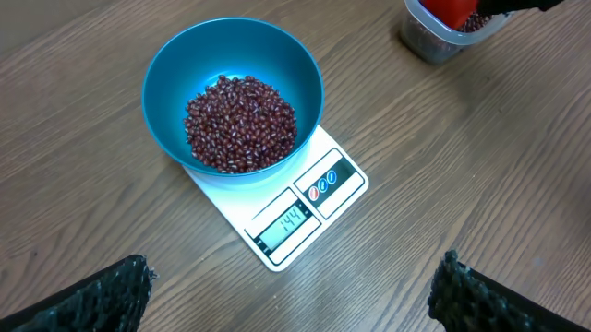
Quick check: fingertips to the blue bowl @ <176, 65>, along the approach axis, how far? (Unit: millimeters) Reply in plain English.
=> For the fingertips to be even with the blue bowl @ <176, 65>, the arm must advance 248mm.
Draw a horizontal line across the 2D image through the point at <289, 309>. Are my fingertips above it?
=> Yes.
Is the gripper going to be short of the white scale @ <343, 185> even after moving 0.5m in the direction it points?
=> No.
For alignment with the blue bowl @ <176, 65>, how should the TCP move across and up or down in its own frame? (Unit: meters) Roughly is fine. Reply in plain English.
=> To center the blue bowl @ <176, 65> on the tool axis, the gripper moves 0.12m to the left and 0.03m up.
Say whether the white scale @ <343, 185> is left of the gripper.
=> No.
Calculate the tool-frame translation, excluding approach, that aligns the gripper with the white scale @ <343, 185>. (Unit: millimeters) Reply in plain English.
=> The in-plane displacement from the gripper axis to the white scale @ <343, 185> amounts to 54mm to the right and 100mm down.
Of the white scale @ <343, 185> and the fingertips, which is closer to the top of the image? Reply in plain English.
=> The white scale @ <343, 185> is closer to the top edge than the fingertips.
